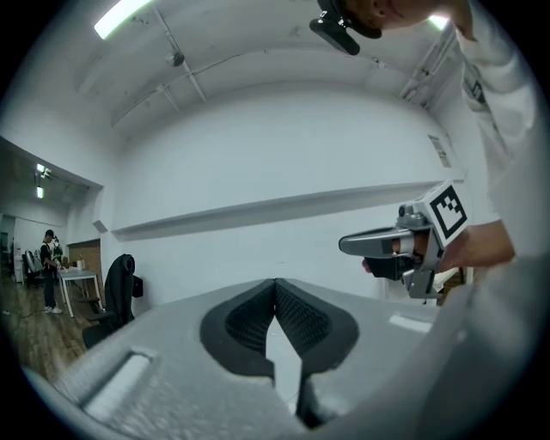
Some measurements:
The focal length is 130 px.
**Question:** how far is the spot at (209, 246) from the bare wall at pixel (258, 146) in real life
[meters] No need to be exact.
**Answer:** I'd say 1.04 meters.

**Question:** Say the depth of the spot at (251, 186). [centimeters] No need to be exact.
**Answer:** Roughly 103 centimeters.

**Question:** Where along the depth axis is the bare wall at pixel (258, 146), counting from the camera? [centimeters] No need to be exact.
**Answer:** I'd say 109 centimeters.

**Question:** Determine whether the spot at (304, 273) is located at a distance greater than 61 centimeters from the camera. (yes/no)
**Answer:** Yes.

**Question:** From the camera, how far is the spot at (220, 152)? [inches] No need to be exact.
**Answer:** 44 inches or so.

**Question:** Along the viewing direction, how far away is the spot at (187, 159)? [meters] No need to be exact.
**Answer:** That's 1.14 meters.

